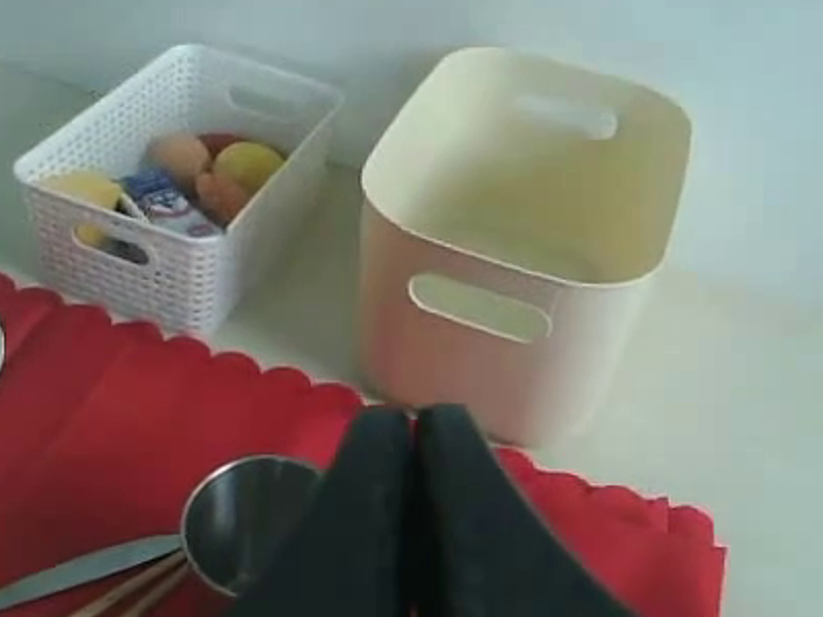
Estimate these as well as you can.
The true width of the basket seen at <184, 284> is 18.1 cm.
